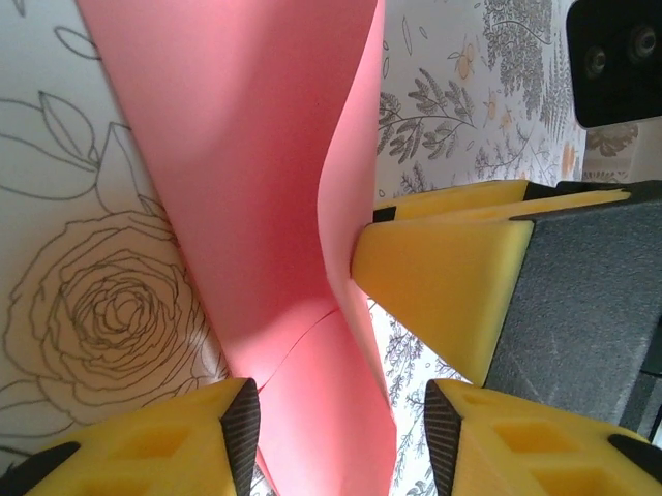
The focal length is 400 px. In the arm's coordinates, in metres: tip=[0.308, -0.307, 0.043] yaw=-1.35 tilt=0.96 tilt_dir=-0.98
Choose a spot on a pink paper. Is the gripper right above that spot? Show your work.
Pink paper: pixel (249, 97)
Where the gripper would land: (267, 368)
Gap right in the image: about -0.005 m
Gap up in the image: about 0.068 m
Image right, in the arm's axes = (cos(yaw), sin(yaw)) = (cos(-1.35), sin(-1.35)) = (0.219, -0.976)
Image up, in the arm's axes = (-sin(yaw), cos(yaw)) = (0.976, 0.219)
Move = gap right * image right + gap up * image up = -0.005 * (0.219, -0.976) + 0.068 * (0.976, 0.219) = (0.065, 0.020) m
Target = tip + move = (0.308, -0.307) + (0.065, 0.020) = (0.373, -0.287) m
Length of the move = sqrt(0.065^2 + 0.020^2) = 0.068 m
Lined up (within 0.02 m)? 0.068 >= 0.02, so no
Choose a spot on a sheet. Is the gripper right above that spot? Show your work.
Sheet: pixel (477, 102)
Where the gripper would land: (267, 368)
Gap right in the image: about 0.150 m
Gap up in the image: about 0.090 m
Image right, in the arm's axes = (cos(yaw), sin(yaw)) = (cos(-1.35), sin(-1.35)) = (0.219, -0.976)
Image up, in the arm's axes = (-sin(yaw), cos(yaw)) = (0.976, 0.219)
Move = gap right * image right + gap up * image up = 0.150 * (0.219, -0.976) + 0.090 * (0.976, 0.219) = (0.121, -0.127) m
Target = tip + move = (0.308, -0.307) + (0.121, -0.127) = (0.429, -0.434) m
Length of the move = sqrt(0.121^2 + (-0.127)^2) = 0.175 m
Lined up (within 0.02 m)? 0.175 >= 0.02, so no
